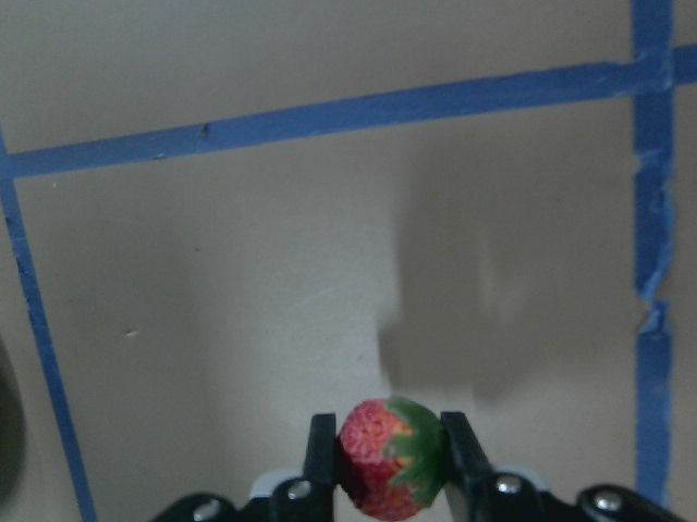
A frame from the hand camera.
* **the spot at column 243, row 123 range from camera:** 17 centimetres.
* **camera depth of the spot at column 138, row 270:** 20 centimetres.
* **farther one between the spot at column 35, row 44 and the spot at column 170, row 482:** The spot at column 170, row 482.
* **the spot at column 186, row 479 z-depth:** 22 centimetres.
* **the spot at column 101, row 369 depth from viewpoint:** 22 centimetres.
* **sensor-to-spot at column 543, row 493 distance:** 12 centimetres.
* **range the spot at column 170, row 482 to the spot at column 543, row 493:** 17 centimetres.
